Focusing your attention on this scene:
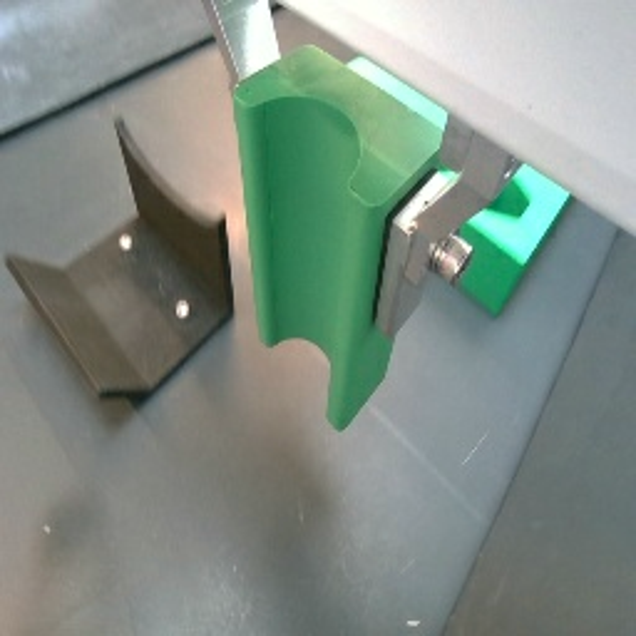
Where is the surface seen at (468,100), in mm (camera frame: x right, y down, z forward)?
(29, -30, 71)

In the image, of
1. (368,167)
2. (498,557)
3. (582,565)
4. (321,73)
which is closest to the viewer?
(368,167)

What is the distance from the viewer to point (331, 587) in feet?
0.721

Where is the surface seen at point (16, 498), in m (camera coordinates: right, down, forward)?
(-0.177, 0.081, 0.230)

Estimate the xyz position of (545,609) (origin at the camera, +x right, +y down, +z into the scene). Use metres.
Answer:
(0.113, 0.106, 0.185)

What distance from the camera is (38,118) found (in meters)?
0.402

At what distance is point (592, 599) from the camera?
178 millimetres

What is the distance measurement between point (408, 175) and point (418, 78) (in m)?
0.033

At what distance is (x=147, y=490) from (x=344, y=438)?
0.127m

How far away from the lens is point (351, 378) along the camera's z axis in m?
0.155

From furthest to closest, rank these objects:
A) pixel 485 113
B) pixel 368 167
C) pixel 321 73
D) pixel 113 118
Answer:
pixel 113 118 > pixel 321 73 > pixel 368 167 > pixel 485 113

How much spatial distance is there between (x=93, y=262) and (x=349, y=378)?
0.253 m

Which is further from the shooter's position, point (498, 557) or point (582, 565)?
point (498, 557)

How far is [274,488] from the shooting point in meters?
0.244

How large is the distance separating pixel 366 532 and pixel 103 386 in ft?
0.564

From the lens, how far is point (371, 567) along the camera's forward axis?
22.6 centimetres

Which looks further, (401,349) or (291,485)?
(401,349)

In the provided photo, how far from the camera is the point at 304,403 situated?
0.898 ft

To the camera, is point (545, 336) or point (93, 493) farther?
point (545, 336)

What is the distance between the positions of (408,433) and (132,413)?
0.189 m

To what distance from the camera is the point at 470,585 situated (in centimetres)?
21.5

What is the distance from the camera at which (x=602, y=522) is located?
199 mm

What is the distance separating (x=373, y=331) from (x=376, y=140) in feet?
0.174
